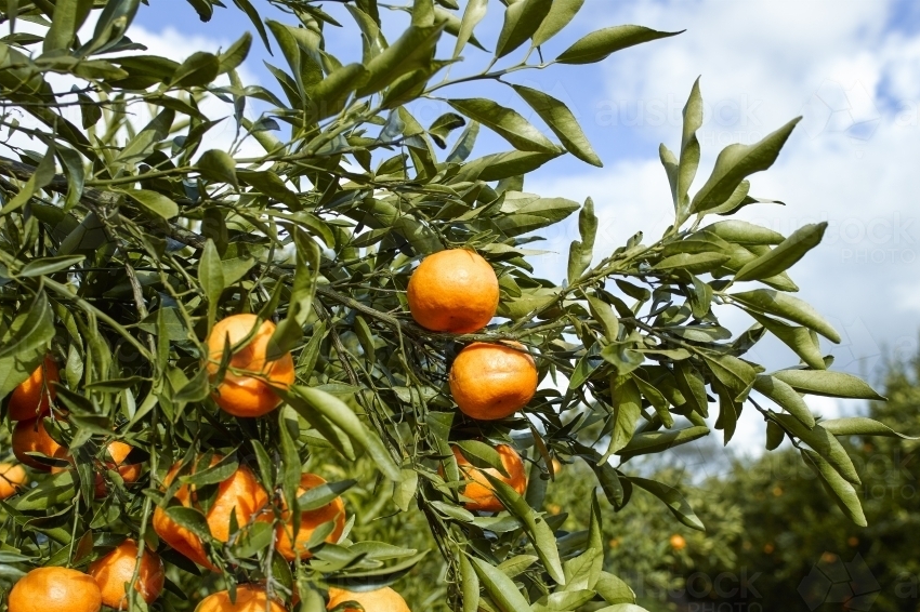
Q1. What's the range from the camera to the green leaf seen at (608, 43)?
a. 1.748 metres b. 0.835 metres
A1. b. 0.835 metres

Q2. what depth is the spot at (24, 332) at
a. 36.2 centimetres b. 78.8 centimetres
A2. b. 78.8 centimetres

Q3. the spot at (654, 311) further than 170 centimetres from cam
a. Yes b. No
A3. b. No

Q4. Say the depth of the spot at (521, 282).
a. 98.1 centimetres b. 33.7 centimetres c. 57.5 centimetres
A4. a. 98.1 centimetres

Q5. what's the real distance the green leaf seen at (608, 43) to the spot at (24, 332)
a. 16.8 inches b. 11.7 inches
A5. a. 16.8 inches

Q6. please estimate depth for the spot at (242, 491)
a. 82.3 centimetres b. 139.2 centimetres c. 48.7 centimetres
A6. a. 82.3 centimetres

